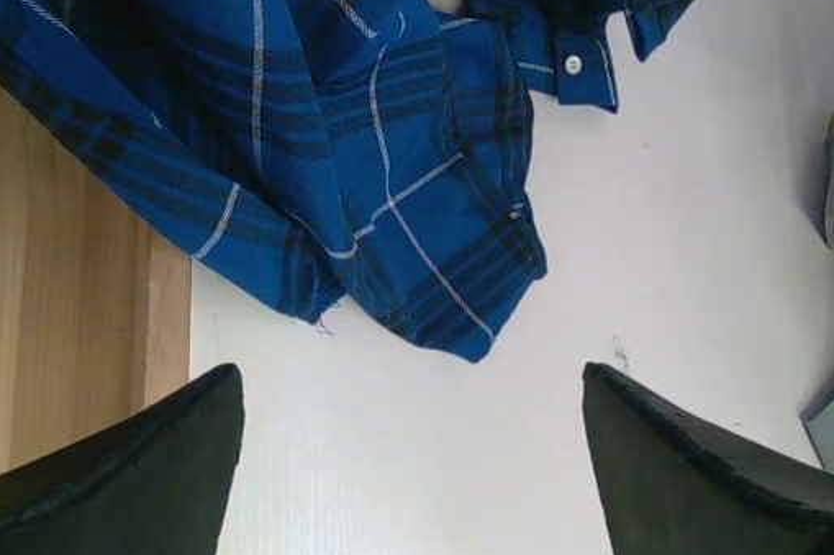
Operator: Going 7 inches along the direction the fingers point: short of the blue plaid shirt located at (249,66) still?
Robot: No
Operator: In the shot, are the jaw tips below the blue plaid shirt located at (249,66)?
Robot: Yes
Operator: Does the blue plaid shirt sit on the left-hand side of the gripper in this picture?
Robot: Yes
